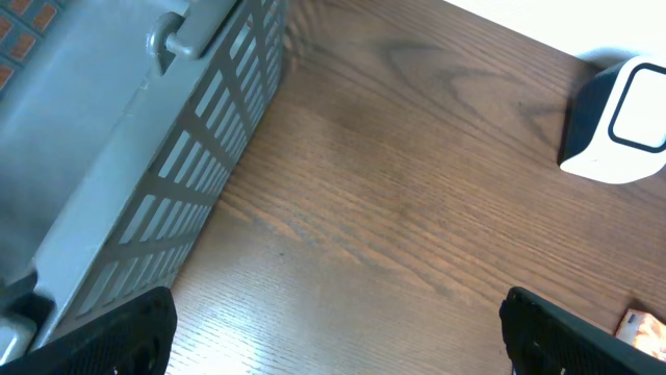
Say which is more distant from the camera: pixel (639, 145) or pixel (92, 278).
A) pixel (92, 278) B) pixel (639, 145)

B) pixel (639, 145)

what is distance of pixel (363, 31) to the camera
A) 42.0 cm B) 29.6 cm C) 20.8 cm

A) 42.0 cm

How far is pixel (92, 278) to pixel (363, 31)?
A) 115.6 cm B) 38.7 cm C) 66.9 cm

B) 38.7 cm

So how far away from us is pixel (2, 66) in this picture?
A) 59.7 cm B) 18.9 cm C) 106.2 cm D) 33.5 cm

D) 33.5 cm

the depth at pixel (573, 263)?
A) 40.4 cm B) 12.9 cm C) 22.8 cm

A) 40.4 cm

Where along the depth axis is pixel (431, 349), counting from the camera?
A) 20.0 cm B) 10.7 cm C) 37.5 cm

C) 37.5 cm

